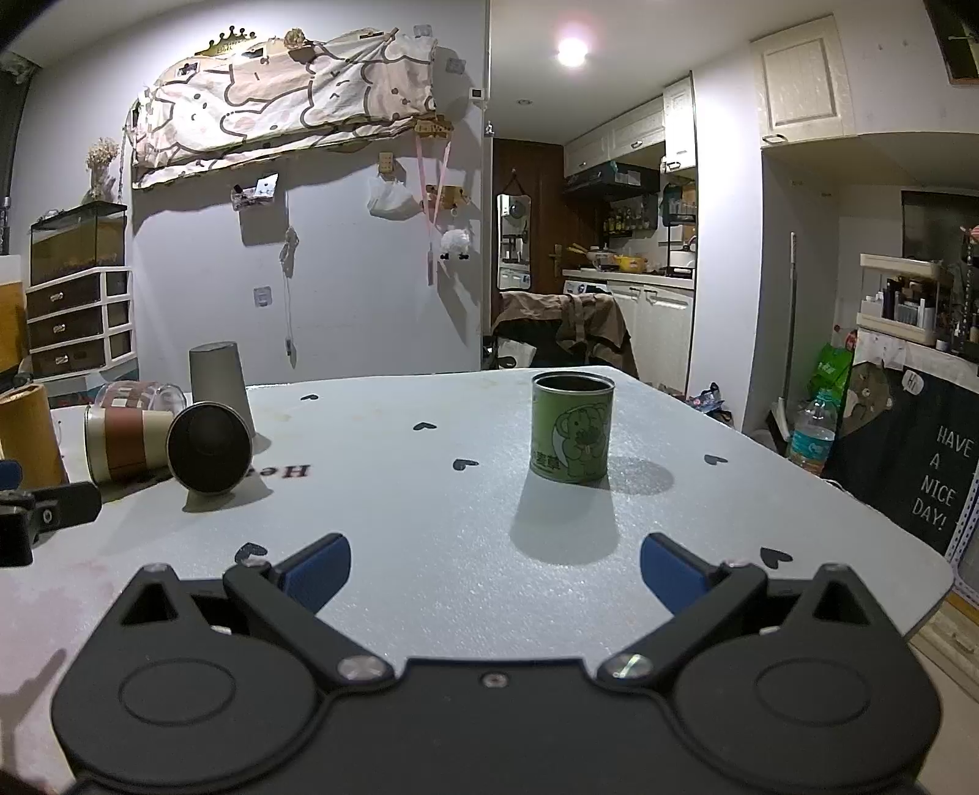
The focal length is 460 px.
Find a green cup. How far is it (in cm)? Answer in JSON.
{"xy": [573, 401], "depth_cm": 37.8}
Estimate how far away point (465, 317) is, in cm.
135.6
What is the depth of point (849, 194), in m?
1.356
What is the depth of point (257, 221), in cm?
110.3
